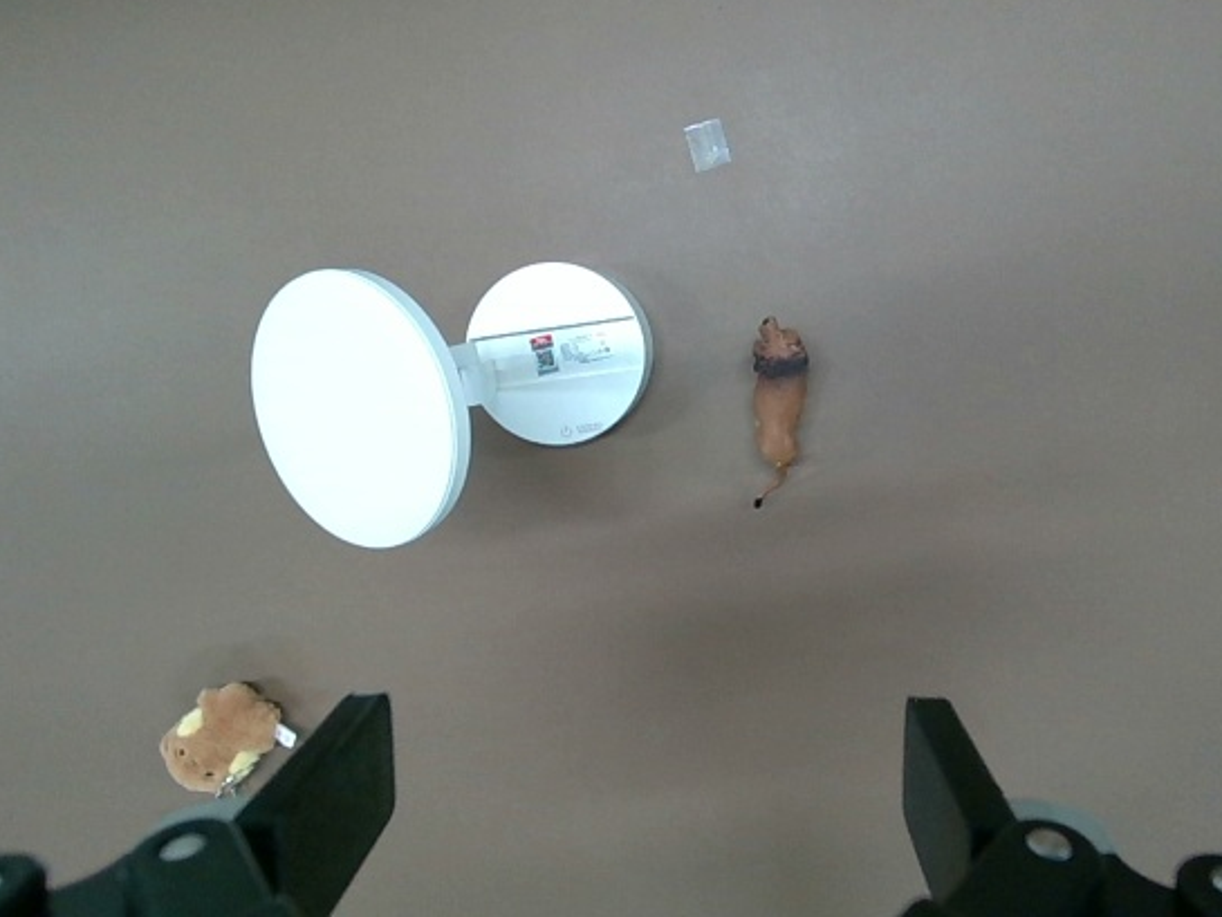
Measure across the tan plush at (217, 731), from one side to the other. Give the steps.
Physical size ≈ 5.8 cm
Opposite edges: (198, 706), (248, 772)
Size in the image = √((248 − 198)² + (772 − 706)²) = 83 px
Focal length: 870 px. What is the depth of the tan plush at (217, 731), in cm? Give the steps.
Distance = focal length × physical size / size in the image = 870 × 5.8 / 83 = 60.8 cm
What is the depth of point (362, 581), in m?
0.61
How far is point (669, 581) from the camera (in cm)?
59.5
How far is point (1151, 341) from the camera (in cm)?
55.3
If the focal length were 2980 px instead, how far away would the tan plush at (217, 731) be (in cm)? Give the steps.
Distance = focal length × physical size / size in the image = 2980 × 5.8 / 83 = 208.2 cm
